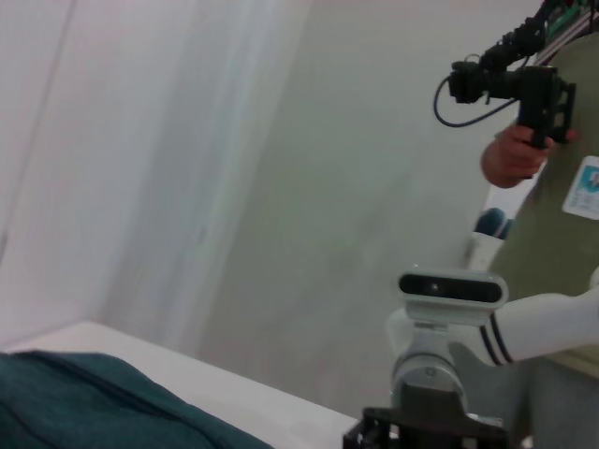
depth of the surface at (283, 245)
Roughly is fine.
5 feet
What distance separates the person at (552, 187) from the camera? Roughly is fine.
3 feet
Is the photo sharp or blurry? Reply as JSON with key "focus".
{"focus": "blurry"}
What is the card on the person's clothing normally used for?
Identifying the wearer
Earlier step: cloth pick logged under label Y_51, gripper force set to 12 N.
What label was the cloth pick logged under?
The cloth pick was logged under label Y_51.
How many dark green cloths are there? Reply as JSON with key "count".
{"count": 1}
